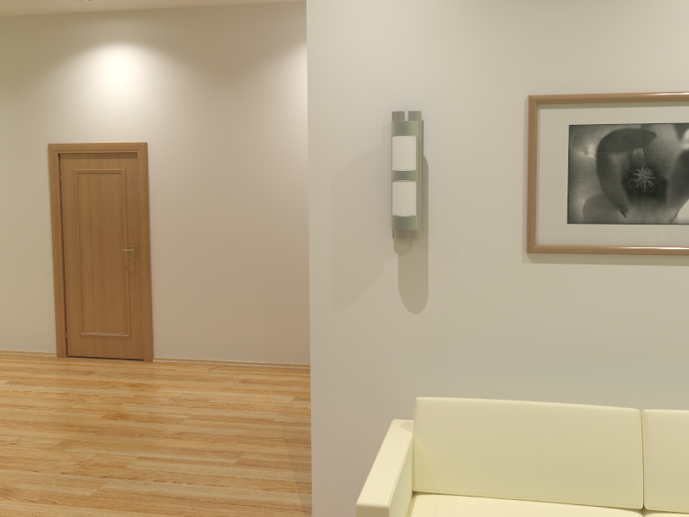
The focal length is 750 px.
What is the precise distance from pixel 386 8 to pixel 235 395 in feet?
12.5

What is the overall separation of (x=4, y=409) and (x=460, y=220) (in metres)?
4.29

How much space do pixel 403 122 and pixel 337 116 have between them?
0.36m

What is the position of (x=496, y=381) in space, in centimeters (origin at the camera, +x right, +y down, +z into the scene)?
(70, 56, 348)

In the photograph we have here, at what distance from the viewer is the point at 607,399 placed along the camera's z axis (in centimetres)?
339

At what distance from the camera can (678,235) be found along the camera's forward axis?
3.24 m

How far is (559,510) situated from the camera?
2995 millimetres

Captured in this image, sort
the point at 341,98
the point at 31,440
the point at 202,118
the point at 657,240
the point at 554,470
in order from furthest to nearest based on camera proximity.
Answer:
the point at 202,118 > the point at 31,440 > the point at 341,98 > the point at 657,240 > the point at 554,470

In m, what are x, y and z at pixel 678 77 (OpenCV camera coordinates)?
(1.42, -0.77, 3.17)

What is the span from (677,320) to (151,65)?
537 centimetres

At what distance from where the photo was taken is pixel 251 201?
6970 millimetres

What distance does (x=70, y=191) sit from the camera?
7348 millimetres

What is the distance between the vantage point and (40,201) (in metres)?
7.42

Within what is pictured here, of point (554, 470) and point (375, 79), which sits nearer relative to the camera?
point (554, 470)

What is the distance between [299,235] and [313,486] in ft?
11.4

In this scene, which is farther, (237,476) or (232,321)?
(232,321)

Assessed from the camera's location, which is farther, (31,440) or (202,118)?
(202,118)

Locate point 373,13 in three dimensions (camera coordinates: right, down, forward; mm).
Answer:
(132, -1117, 3397)

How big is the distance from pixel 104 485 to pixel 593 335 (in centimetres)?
296

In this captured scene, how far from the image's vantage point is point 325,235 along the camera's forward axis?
3.57 metres

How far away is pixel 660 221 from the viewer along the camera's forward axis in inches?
128

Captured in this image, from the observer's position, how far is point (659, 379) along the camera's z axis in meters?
3.33

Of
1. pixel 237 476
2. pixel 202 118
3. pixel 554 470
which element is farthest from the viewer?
pixel 202 118
